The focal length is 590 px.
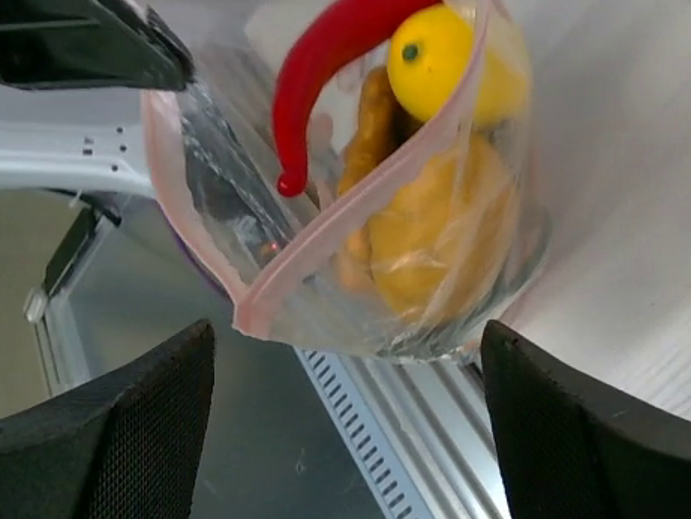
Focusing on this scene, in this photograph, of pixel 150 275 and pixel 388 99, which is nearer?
pixel 388 99

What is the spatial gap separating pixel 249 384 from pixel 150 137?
428 millimetres

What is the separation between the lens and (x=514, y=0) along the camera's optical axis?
1.548ft

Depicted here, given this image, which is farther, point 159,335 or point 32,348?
point 32,348

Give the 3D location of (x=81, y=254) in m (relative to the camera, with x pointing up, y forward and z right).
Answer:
(0.008, 0.926, -0.417)

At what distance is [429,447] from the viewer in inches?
17.98

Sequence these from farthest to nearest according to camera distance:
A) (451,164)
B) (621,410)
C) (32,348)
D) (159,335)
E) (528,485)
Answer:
(32,348) > (159,335) > (451,164) > (528,485) > (621,410)

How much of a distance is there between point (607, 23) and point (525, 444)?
39.9 cm

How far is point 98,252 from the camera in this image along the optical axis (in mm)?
890

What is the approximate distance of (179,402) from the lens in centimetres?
12.3

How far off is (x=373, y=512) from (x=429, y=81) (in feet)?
1.223

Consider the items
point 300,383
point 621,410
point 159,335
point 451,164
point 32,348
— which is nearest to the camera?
point 621,410

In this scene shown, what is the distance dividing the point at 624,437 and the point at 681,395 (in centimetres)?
32.9

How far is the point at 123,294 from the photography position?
0.815m

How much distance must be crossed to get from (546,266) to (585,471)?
35.4 centimetres

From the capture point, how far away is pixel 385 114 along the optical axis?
0.836 feet

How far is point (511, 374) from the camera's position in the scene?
12.0cm

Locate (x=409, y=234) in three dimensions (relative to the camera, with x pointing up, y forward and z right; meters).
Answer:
(0.010, 0.238, 0.026)

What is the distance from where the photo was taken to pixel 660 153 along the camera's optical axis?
38.1 cm

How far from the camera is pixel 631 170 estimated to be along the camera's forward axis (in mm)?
390

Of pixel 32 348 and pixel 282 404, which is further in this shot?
pixel 32 348

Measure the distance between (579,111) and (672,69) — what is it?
0.063 m

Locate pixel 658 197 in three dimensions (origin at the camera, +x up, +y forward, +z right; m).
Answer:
(0.040, 0.377, 0.203)
